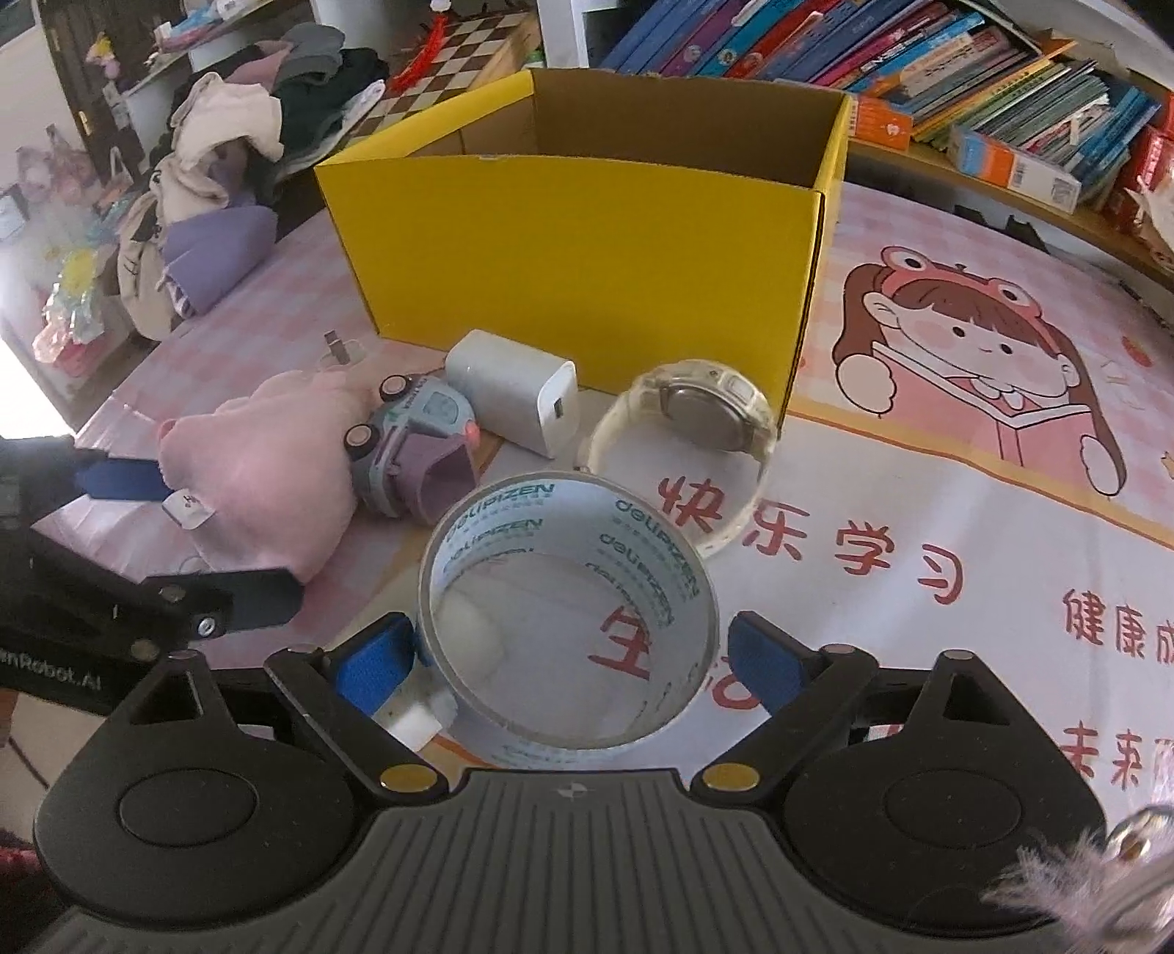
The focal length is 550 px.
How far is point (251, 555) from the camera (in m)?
0.18
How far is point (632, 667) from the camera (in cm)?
18.3
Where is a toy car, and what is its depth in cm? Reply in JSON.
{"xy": [415, 456], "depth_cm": 20.9}
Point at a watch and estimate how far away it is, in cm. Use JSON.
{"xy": [698, 419], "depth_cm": 21.8}
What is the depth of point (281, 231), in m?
0.47
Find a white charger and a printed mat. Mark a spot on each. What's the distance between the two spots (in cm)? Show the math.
White charger: at (514, 401), depth: about 21.9 cm
Printed mat: at (954, 470), depth: about 21.3 cm
Gap in the image plane: about 20.7 cm
Depth gap = 21.9 - 21.3 = 0.6 cm
Straight-line distance = sqrt(gap in the image plane^2 + depth gap^2) = sqrt(20.7^2 + 0.6^2) = 20.7 cm
